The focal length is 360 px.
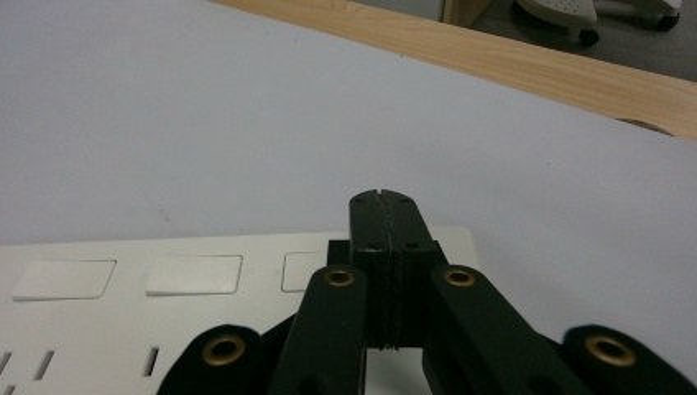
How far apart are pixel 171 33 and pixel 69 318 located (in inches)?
9.58

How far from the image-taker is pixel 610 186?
0.161m

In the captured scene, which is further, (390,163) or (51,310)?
(390,163)

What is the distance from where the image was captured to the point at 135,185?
0.177 meters

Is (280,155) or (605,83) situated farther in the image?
(605,83)

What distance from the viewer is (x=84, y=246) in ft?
0.413

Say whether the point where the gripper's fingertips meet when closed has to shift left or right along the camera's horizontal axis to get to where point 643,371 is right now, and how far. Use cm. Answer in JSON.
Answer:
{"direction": "right", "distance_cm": 3.3}

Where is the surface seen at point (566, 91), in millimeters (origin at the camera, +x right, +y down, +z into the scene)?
(148, -72, 241)

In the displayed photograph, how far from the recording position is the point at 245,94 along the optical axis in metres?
0.222

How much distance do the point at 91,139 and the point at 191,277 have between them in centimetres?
14.2

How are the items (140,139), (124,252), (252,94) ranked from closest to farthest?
(124,252) < (140,139) < (252,94)

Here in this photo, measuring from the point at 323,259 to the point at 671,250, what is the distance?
0.450 feet

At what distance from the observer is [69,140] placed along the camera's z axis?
203 millimetres

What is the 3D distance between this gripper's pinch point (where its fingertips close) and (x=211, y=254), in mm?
57

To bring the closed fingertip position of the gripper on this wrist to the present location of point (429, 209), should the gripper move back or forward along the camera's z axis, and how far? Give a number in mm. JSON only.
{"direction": "forward", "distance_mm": 46}

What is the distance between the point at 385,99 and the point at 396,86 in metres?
0.015

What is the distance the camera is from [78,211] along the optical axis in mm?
169

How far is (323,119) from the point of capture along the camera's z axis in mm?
202

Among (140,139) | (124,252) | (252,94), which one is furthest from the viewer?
(252,94)

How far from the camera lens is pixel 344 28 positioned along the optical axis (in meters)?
0.310

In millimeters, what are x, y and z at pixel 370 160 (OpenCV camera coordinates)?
(11, -18, 180)

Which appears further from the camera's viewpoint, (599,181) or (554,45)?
(554,45)

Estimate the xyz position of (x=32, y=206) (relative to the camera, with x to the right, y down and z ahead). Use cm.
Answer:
(-15.3, 0.5, 17.2)

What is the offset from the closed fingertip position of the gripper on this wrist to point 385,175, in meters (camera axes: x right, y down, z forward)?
(0.009, -0.017, 0.061)

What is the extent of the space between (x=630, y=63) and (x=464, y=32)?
1.406 metres

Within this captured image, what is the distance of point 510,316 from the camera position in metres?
0.057

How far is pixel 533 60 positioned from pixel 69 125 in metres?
0.316
